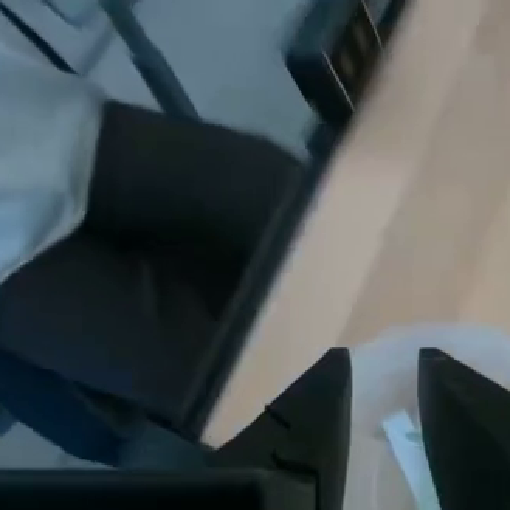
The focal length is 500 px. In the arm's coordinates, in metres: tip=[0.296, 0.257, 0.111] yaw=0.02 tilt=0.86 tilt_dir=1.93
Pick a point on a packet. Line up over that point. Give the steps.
Packet: at (406, 450)
Where the gripper would land: (456, 436)
Error right in the image: about -0.020 m
Error up in the image: about -0.005 m
Image right, in the arm's axes = (cos(yaw), sin(yaw)) = (cos(0.02), sin(0.02)) = (1.000, 0.020)
Image up, in the arm's axes = (-sin(yaw), cos(yaw)) = (-0.020, 1.000)
Move = error right * image right + error up * image up = -0.020 * (1.000, 0.020) + (-0.005) * (-0.020, 1.000) = (-0.020, -0.005) m
New position = tip + move = (0.296, 0.257) + (-0.020, -0.005) = (0.276, 0.252) m
Length of the move = sqrt((-0.020)^2 + (-0.005)^2) = 0.021 m
Lined up already (within 0.02 m)? 0.021 >= 0.02, so no
